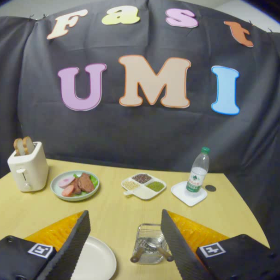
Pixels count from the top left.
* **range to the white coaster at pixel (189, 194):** 534 millimeters
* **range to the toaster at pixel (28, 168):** 447 millimeters
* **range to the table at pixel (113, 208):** 463 millimeters
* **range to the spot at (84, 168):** 713 millimeters
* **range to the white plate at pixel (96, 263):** 232 millimeters
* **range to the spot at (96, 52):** 616 millimeters
